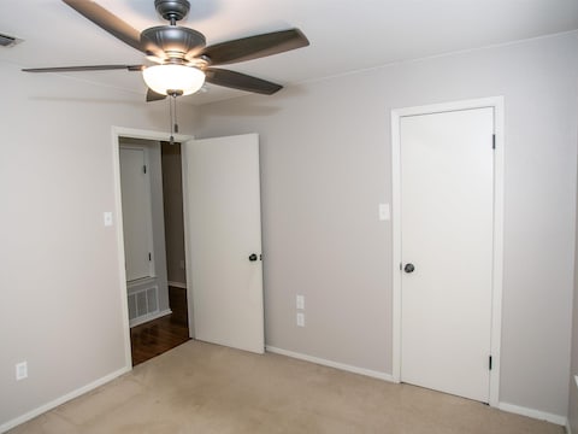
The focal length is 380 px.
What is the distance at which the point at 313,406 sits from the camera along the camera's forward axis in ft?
8.62

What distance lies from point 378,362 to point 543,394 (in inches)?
41.0

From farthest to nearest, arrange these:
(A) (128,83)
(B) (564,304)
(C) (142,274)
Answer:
(C) (142,274) → (A) (128,83) → (B) (564,304)

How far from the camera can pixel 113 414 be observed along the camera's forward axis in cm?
254

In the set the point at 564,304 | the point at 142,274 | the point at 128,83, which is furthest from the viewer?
the point at 142,274

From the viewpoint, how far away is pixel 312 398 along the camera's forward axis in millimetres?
2732

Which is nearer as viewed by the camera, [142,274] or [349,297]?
[349,297]

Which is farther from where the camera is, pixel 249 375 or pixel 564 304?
pixel 249 375

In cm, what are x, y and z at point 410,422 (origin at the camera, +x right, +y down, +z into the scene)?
(76, 130, 245)

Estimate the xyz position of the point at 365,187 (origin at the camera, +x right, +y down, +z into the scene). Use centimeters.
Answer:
(58, -23, 295)

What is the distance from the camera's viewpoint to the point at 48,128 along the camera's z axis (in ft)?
8.47

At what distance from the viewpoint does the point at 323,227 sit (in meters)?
3.16

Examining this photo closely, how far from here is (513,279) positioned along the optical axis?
251cm

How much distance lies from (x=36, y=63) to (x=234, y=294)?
2.39 metres

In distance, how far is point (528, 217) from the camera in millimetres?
2438

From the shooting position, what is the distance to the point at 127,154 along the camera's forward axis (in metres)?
4.29

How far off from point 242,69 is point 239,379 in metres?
2.37

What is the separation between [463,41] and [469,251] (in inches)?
52.4

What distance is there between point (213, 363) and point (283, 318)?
28.5 inches

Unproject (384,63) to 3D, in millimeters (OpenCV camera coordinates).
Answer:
(676, -1093, 2739)

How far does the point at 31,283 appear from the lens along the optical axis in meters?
2.50

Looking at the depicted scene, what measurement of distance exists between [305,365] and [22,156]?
2666mm

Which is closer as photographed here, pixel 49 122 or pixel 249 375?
pixel 49 122
